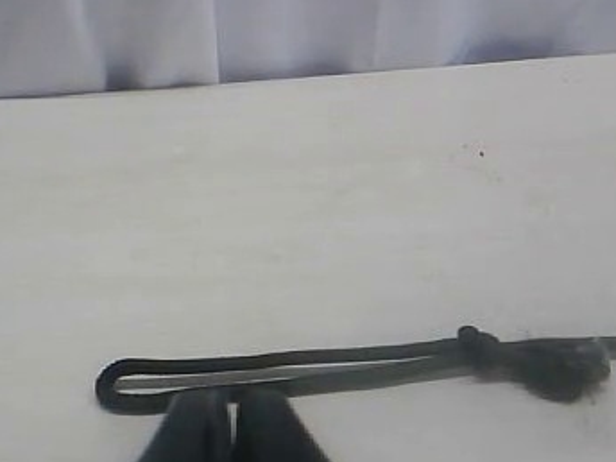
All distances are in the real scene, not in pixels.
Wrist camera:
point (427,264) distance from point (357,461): 0.15 m
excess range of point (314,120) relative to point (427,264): 0.15 m
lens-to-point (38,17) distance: 0.62 m
